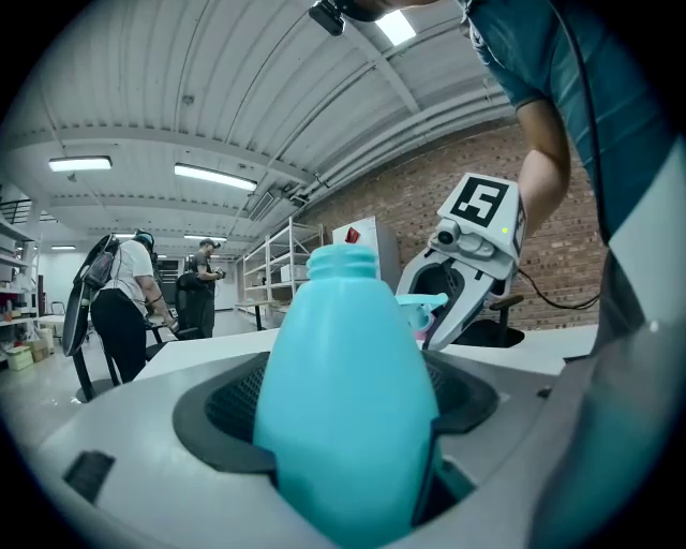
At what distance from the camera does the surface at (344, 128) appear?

I'd estimate 165cm.

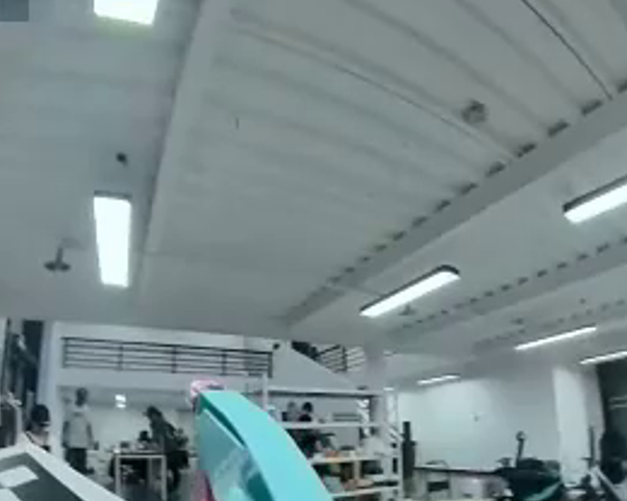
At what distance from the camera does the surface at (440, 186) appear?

I'd estimate 261cm.

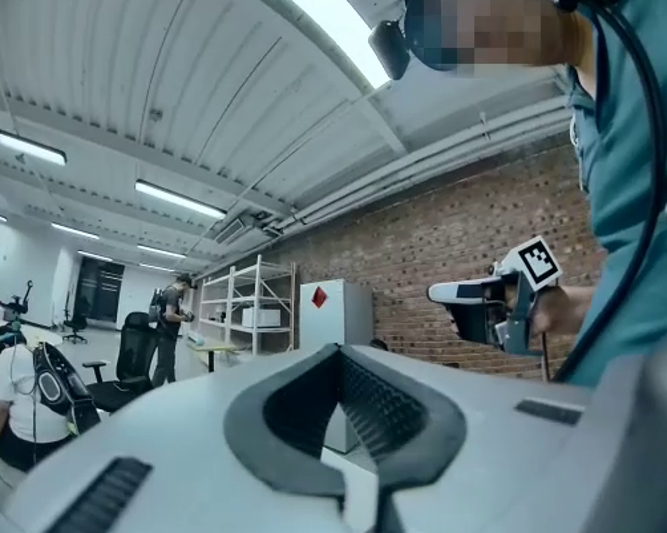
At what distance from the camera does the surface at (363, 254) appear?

I'd estimate 230cm.

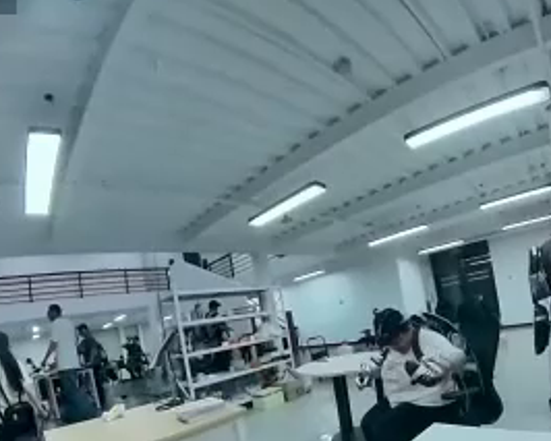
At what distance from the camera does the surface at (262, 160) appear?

I'd estimate 346cm.

